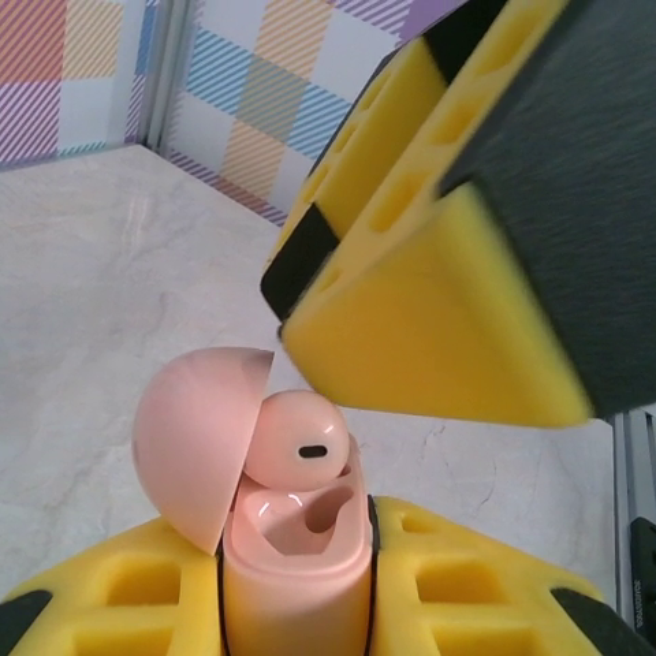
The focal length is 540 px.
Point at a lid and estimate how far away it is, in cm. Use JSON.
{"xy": [198, 409], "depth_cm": 6.8}
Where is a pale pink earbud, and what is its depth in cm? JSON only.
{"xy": [298, 450], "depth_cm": 7.1}
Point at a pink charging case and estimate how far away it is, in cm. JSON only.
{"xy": [305, 559], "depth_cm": 6.5}
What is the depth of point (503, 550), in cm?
6.8
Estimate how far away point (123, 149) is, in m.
0.72
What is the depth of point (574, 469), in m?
0.52
